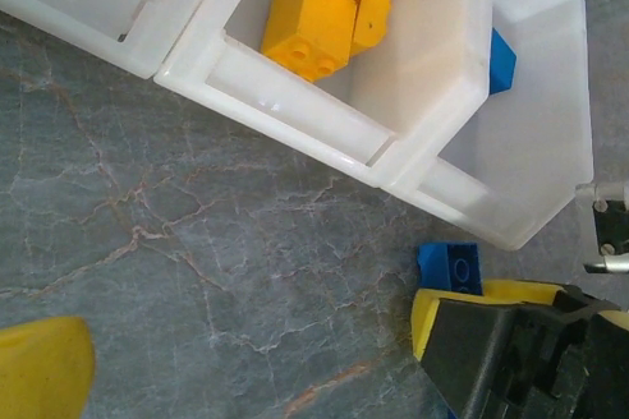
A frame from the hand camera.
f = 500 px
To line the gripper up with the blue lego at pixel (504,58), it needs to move 115 millimetres to the right.
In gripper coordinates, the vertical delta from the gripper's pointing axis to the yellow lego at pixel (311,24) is 25 millimetres up.
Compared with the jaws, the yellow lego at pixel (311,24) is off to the left.
